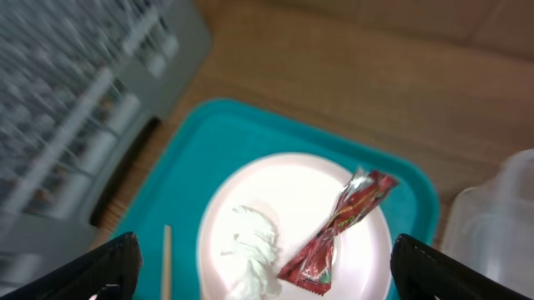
position of the white tissue wrt camera, x right, y down, z forward, units inches?
Answer:
(-0.5, 3.9, 10.9)
